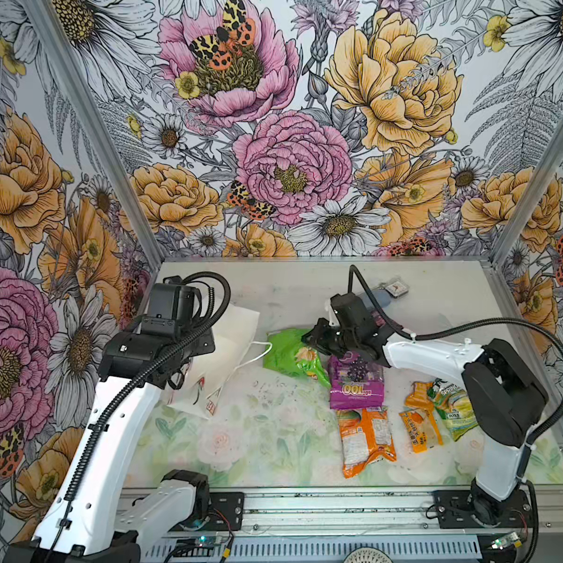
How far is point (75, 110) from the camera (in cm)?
83.3
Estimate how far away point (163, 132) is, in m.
0.92
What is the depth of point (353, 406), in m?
0.87
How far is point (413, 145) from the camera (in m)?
0.96
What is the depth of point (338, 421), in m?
0.86
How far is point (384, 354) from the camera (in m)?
0.67
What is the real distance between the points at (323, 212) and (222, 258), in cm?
40.5
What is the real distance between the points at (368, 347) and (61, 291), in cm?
68.4
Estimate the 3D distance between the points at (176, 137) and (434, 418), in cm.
97.6
